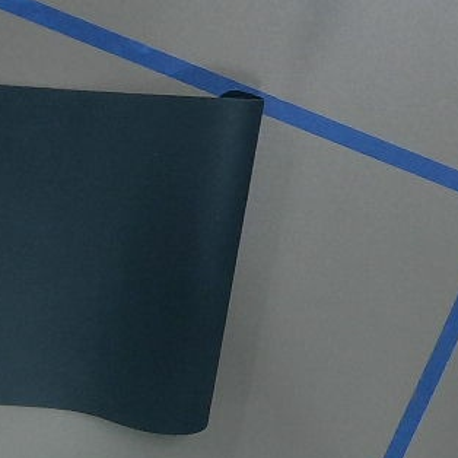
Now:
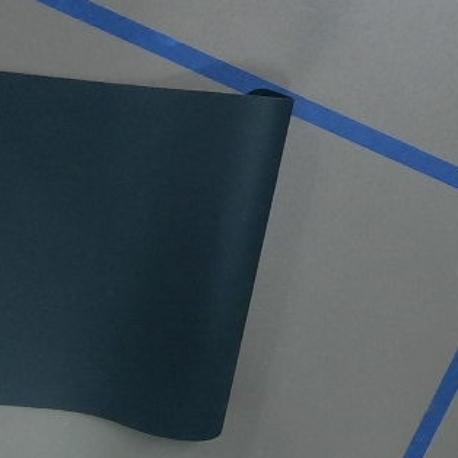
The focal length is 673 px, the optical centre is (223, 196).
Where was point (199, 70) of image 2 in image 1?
[173, 75]
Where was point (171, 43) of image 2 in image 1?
[144, 49]
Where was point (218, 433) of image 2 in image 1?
[204, 427]
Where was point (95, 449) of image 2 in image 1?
[87, 445]
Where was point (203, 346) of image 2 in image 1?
[186, 342]
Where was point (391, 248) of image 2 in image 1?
[368, 242]
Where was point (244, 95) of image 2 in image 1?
[216, 97]
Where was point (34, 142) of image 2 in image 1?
[16, 149]
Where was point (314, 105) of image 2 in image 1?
[288, 105]
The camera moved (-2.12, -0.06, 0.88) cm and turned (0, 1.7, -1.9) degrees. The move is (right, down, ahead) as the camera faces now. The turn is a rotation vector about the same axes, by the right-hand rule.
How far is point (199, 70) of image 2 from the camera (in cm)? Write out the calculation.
In image 1: (173, 75)
Lens distortion: small
With the camera's turn undone = (173, 75) rotated by (0, -1.7, 1.9) degrees = (157, 73)
Disparity in x = 157 − 199 = -42 px
Pixels from centre = 157 − 223 = -66 px
Depth = (focal length × move right − pixels from centre × move ahead) / disparity = (673 × (-2.12) − (-66) × 0.88) / (-42) = (-1426.76 − (-58.08)) / (-42) = -1368.68 / (-42) = 32.6 cm
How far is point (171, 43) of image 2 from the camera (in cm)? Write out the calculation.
In image 1: (144, 49)
Lens distortion: small
With the camera's turn undone = (144, 49) rotated by (0, -1.7, 1.9) degrees = (129, 46)
Disparity in x = 129 − 171 = -42 px
Pixels from centre = 129 − 223 = -94 px
Depth = (focal length × move right − pixels from centre × move ahead) / disparity = (673 × (-2.12) − (-94) × 0.88) / (-42) = (-1426.76 − (-82.72)) / (-42) = -1344.04 / (-42) = 32.0 cm
